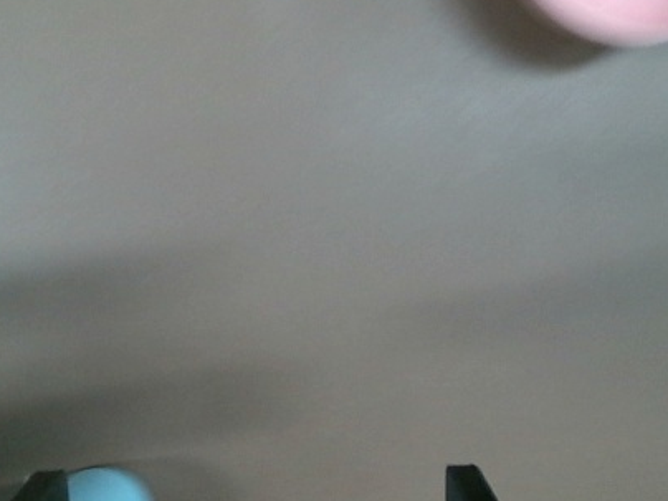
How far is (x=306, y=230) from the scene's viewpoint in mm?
363

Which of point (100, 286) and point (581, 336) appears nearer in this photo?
point (100, 286)

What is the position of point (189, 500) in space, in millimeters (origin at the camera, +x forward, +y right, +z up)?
(376, -86, -148)

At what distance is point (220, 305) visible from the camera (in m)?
0.364

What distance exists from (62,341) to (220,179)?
130 mm

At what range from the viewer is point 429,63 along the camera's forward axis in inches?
14.07

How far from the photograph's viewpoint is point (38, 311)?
35.4 cm

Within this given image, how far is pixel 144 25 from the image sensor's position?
0.342 metres

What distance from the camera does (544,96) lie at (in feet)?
1.202

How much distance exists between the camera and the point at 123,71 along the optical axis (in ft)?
1.127

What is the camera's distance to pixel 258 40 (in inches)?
13.71

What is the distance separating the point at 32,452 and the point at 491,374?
273mm

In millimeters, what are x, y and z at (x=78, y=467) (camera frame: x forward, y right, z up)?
(367, -150, -127)

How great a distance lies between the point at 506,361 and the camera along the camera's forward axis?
1.261ft

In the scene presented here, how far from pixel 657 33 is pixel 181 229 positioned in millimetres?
265

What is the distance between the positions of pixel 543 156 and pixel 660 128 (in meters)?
0.071

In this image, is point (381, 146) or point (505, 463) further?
point (505, 463)

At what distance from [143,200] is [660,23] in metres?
0.284

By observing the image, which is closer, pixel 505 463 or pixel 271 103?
pixel 271 103

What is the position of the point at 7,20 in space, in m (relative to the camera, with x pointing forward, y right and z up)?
(0.334, -0.177, 0.124)

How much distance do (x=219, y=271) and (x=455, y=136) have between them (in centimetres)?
15.4
